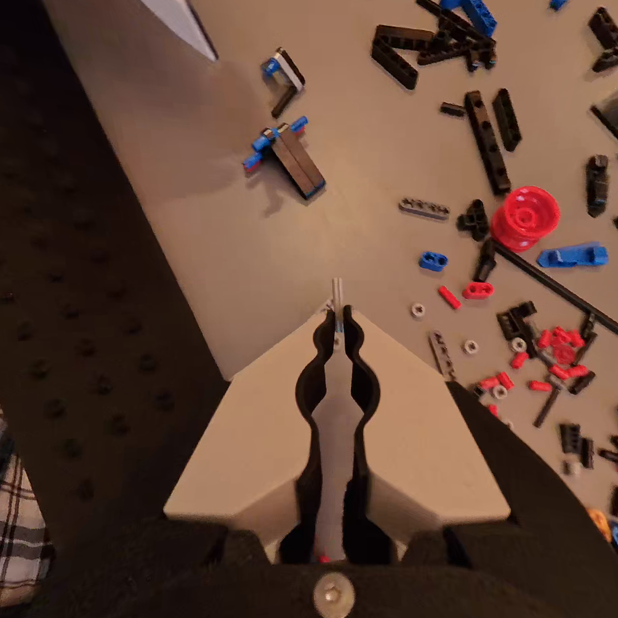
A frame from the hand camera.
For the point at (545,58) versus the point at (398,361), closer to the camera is the point at (398,361).
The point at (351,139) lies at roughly 0.24 meters from the camera.
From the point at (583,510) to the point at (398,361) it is 0.05 meters.
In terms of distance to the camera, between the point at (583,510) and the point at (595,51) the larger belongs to the point at (595,51).
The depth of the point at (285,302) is 0.21 meters.
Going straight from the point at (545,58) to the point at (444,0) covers 0.08 meters.
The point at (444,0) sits 0.26 meters from the camera.
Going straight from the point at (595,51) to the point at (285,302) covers 0.27 meters.
